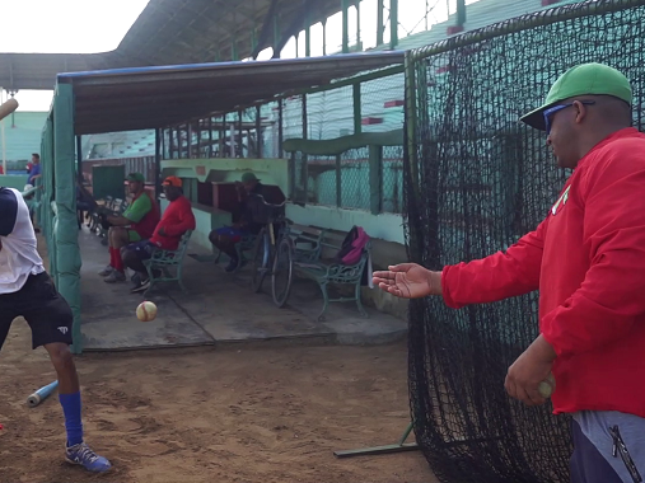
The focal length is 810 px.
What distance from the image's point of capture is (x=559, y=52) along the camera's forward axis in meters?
3.49

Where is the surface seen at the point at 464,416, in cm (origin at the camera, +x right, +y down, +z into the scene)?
(73, 90, 418)

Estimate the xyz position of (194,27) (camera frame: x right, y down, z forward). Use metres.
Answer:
(-3.42, -5.71, 21.35)

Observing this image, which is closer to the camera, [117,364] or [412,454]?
[412,454]

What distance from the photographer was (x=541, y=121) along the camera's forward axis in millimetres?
2574

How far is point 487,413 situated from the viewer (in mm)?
3984

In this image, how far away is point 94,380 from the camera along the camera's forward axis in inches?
250

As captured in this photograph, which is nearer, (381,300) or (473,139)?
(473,139)

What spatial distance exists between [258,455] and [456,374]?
1.31 meters

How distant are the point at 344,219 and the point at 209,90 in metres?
2.30

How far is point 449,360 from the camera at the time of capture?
169 inches

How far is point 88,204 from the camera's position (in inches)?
564

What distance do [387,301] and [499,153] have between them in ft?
16.0

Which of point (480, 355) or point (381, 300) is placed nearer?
point (480, 355)

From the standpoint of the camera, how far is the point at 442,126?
425 centimetres

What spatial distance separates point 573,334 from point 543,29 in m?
1.99

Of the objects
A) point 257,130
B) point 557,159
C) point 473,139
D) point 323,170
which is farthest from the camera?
point 257,130

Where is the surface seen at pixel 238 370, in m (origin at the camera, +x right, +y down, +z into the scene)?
(-0.70, 1.08, 6.72)

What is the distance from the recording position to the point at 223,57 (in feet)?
77.6

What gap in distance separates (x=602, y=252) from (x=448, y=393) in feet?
8.19

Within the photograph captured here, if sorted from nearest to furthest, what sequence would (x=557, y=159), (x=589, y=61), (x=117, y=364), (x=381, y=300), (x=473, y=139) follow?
(x=557, y=159) < (x=589, y=61) < (x=473, y=139) < (x=117, y=364) < (x=381, y=300)

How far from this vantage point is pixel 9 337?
311 inches

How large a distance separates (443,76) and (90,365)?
4117 mm
